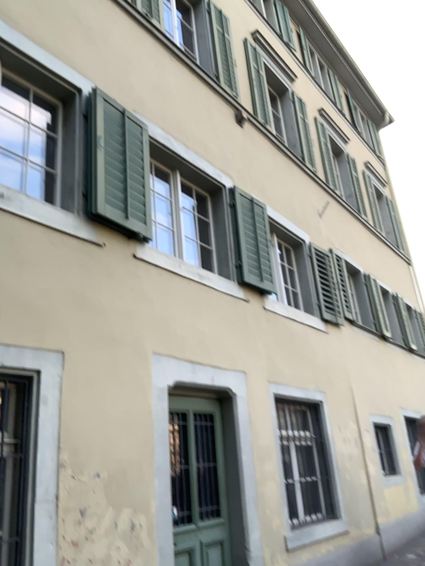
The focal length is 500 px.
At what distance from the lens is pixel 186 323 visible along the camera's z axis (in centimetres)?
462

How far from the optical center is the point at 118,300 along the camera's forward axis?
3976mm

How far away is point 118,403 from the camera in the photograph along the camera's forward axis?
368 centimetres

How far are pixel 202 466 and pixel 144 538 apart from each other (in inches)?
43.6

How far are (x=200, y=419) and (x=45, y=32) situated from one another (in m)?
3.67

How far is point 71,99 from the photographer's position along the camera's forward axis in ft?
14.7

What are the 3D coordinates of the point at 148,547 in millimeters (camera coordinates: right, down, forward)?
(-445, 1848, 3532)

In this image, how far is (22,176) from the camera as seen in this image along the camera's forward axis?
382 cm

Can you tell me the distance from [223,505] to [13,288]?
9.16 feet

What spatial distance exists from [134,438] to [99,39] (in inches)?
140

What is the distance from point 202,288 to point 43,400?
2.14 metres

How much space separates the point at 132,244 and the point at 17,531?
225 cm

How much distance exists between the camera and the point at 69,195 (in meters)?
4.02

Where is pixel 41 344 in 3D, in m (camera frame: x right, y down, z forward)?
(-1.12, 0.40, 3.30)

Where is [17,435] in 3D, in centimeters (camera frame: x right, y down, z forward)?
(-122, 96, 317)

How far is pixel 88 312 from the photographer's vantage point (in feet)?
12.1

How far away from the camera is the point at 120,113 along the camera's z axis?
14.9 ft

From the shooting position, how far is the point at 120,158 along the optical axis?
14.4 ft
